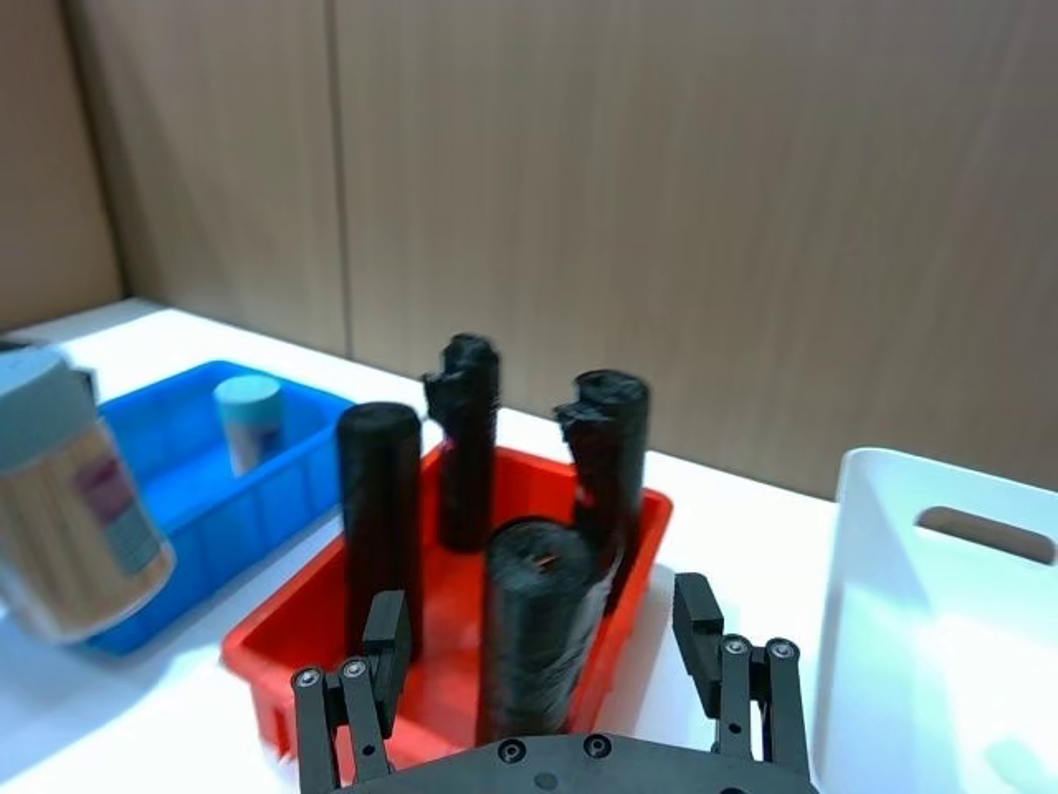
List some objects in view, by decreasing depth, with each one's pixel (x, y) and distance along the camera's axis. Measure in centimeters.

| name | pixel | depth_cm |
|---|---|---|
| blue plastic bin | [169, 434] | 55.1 |
| small bottle | [248, 406] | 49.7 |
| black plastic roll | [463, 399] | 42.3 |
| white plastic bin | [938, 674] | 41.4 |
| black plastic roll | [605, 430] | 37.6 |
| red plastic bin | [301, 624] | 35.0 |
| black plastic roll | [379, 444] | 31.7 |
| black plastic roll | [544, 596] | 22.7 |
| small bottle | [80, 550] | 19.1 |

